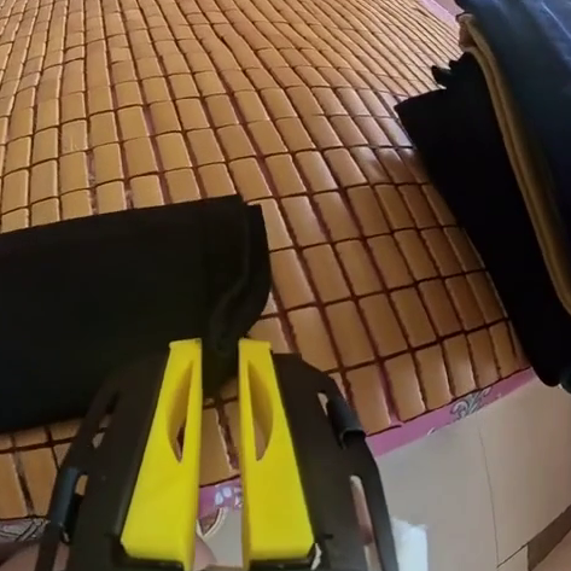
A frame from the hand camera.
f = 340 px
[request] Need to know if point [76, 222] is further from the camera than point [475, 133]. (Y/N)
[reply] N
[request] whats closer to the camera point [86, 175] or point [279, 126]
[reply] Point [86, 175]
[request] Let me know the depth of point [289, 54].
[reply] Roughly 31.2 cm
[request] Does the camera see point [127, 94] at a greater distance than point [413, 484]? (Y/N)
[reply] N
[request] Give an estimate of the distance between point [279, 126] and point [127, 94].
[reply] Roughly 12.9 cm
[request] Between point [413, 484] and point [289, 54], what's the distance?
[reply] Roughly 82.8 cm
